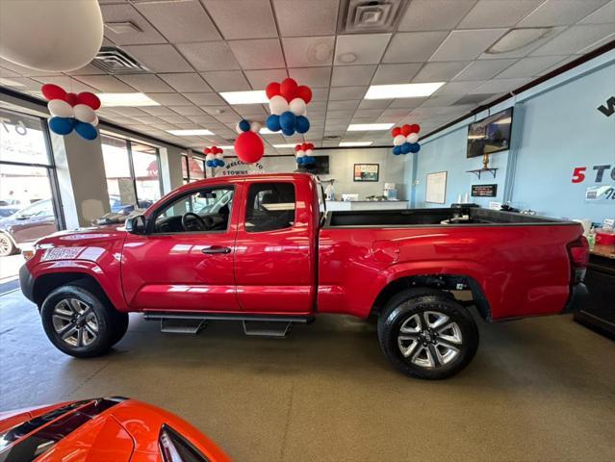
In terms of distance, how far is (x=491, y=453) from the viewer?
1.35m

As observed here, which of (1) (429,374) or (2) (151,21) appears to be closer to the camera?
(1) (429,374)

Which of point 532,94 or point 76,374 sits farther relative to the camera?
point 532,94

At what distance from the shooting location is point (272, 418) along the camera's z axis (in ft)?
5.29

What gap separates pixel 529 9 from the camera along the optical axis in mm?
2473

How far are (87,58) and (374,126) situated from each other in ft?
22.3

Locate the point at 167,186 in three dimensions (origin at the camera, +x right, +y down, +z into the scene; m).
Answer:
(-5.22, -1.67, 9.26)

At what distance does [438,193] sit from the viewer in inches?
299

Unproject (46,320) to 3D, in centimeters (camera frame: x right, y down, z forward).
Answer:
(-229, 78, 217)

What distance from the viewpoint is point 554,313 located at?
1.70 meters

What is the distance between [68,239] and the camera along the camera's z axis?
2096 mm

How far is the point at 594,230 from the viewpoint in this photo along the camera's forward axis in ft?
9.32

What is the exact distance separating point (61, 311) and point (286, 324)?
199 cm

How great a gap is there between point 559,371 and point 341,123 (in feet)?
20.8

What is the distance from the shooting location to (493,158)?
5.19 metres

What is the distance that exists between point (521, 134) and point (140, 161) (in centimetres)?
1009

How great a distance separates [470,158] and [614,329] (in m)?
4.65

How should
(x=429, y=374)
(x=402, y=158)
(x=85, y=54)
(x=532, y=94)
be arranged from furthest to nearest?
1. (x=402, y=158)
2. (x=532, y=94)
3. (x=429, y=374)
4. (x=85, y=54)

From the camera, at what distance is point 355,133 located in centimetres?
793

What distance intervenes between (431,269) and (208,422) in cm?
179

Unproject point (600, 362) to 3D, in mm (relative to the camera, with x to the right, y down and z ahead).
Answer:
(2419, 1086, 2047)

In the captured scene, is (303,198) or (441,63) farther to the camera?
(441,63)

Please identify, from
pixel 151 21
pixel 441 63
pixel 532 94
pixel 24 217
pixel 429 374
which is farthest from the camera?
pixel 24 217
